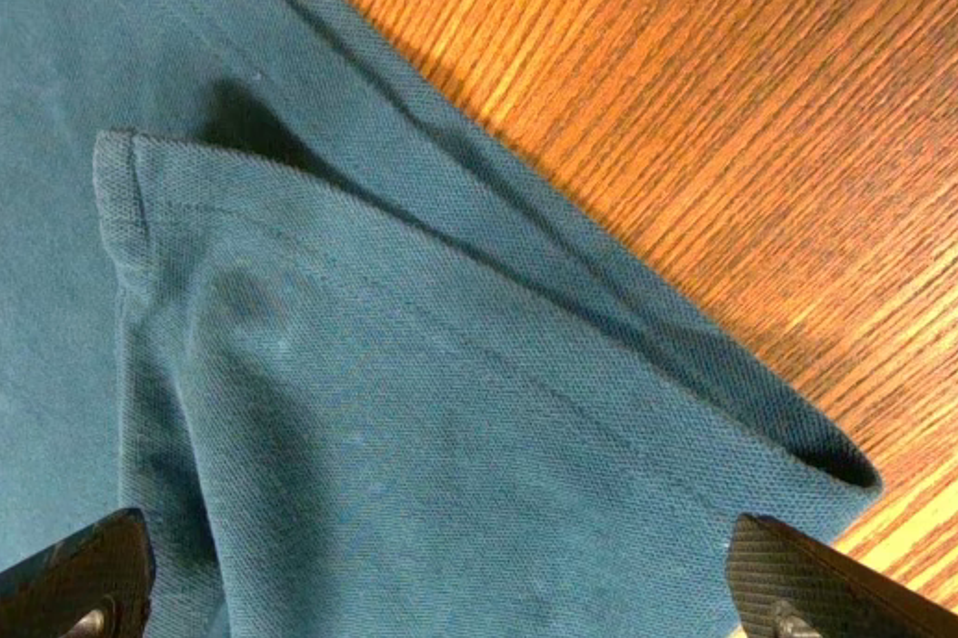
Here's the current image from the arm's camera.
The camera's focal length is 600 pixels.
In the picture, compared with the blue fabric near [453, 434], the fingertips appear lower.
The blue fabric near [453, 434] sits 5.9cm from the gripper's fingertips.
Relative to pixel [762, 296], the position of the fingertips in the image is lower.
